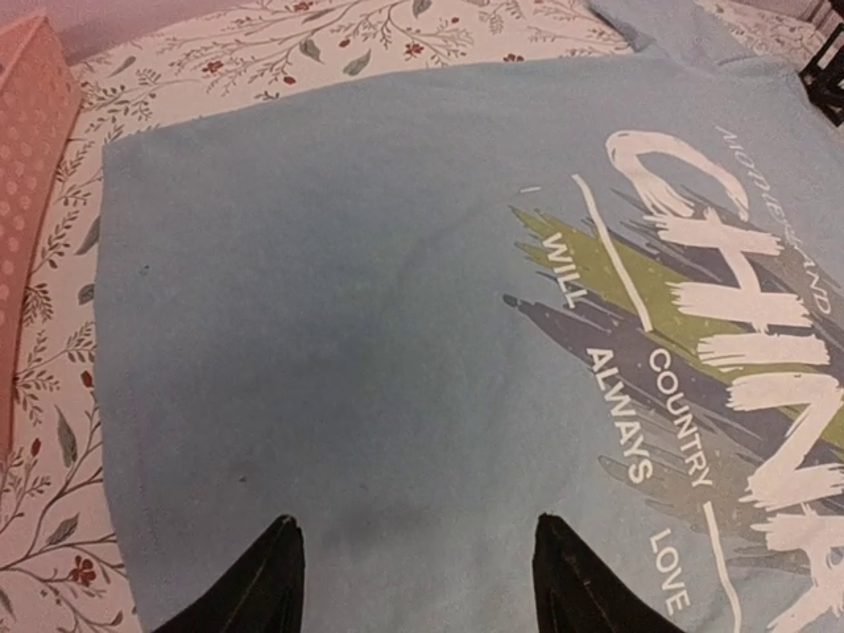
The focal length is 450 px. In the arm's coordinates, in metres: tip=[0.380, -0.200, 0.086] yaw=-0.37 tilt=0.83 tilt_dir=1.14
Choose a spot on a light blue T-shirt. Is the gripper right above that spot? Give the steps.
Light blue T-shirt: at (417, 313)
Where the gripper would land: (408, 513)
Gap right in the image ≈ 0.005 m
Gap up in the image ≈ 0.088 m
Image right, in the arm's axes = (cos(yaw), sin(yaw)) = (cos(-0.37), sin(-0.37)) = (0.932, -0.362)
Image up, in the arm's axes = (-sin(yaw), cos(yaw)) = (0.362, 0.932)
Move = gap right × image right + gap up × image up = 0.005 × (0.932, -0.362) + 0.088 × (0.362, 0.932) = (0.037, 0.080) m
Goal = tip + move = (0.380, -0.200) + (0.037, 0.080) = (0.417, -0.120) m
Distance to move = √(0.037² + 0.080²) = 0.088 m
Lined up (within 0.02 m)? 0.088 ≥ 0.02, so no
